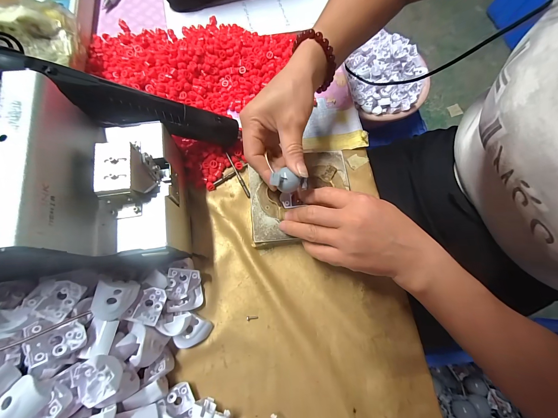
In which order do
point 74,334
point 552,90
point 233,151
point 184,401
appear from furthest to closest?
point 233,151 → point 184,401 → point 74,334 → point 552,90

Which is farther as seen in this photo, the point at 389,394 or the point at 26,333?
the point at 389,394

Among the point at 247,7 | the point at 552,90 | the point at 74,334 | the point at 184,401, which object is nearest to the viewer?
the point at 552,90

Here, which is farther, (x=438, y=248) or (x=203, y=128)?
(x=203, y=128)

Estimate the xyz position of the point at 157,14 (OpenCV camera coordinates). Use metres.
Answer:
(-0.200, -0.321, 0.398)

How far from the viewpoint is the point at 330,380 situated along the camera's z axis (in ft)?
0.816

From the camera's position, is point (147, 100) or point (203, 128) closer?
point (147, 100)

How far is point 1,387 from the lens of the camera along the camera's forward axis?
0.177m

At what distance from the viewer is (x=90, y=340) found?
0.654 feet

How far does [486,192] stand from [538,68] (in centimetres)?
13.2

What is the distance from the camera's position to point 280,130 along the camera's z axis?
8.71 inches

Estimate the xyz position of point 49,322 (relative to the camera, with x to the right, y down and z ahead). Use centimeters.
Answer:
(-18.2, 9.0, 19.2)

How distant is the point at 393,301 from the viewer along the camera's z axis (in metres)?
0.276

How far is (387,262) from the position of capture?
206 mm

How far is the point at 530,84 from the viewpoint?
18.1 cm

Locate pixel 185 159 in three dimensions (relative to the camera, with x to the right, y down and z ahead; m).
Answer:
(-0.115, -0.060, 0.296)

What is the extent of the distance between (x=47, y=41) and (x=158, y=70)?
12.9 cm

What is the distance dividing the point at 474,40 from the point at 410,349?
2105 millimetres

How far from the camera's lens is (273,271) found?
0.274 meters

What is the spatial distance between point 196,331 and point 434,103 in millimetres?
1660

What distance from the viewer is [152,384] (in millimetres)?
216

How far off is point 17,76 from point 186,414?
30.2 cm

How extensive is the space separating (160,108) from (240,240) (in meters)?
0.160
